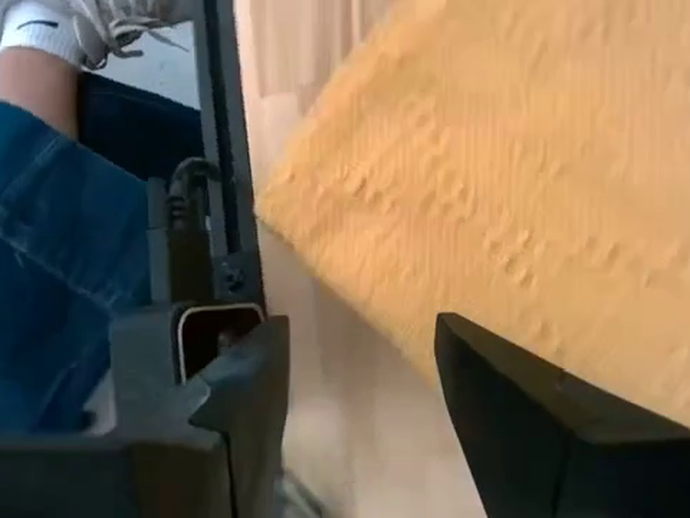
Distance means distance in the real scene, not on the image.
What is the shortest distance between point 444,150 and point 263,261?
72 millimetres

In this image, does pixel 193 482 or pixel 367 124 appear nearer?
pixel 193 482

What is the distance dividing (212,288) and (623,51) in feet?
0.463

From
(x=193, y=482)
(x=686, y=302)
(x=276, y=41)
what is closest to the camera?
(x=193, y=482)

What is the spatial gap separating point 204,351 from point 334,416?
2.04 inches

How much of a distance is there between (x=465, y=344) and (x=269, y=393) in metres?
0.038

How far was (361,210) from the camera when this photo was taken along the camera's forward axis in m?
0.155

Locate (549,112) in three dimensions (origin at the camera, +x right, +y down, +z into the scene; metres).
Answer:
(0.060, -0.043, 0.139)

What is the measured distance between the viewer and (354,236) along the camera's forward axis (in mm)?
156

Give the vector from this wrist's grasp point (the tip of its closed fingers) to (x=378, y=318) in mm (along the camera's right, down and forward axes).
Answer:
(7, 1, 44)

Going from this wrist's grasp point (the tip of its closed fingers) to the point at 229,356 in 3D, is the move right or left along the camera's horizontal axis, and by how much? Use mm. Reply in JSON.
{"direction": "left", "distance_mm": 24}

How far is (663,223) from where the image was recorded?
0.131 meters

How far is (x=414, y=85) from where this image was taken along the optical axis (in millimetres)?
150

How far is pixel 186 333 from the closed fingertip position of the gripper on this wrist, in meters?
0.050

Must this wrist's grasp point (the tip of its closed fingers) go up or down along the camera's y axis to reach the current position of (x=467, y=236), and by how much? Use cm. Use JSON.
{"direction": "up", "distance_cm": 2.5}

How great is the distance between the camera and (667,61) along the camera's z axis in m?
0.131

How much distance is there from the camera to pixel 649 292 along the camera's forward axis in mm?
131

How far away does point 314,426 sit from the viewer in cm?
15.9

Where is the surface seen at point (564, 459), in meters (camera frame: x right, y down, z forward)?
(0.029, 0.026, 0.062)

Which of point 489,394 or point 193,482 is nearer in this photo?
point 193,482

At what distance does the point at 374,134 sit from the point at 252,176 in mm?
46

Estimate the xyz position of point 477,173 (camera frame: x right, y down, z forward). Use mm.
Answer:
(40, -26, 145)

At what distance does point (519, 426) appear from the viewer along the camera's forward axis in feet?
0.239

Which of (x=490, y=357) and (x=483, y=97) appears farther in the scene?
(x=483, y=97)

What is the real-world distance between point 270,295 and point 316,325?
0.020 m

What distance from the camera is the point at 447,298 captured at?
0.482 feet

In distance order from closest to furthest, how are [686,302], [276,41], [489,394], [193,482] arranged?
1. [193,482]
2. [489,394]
3. [686,302]
4. [276,41]
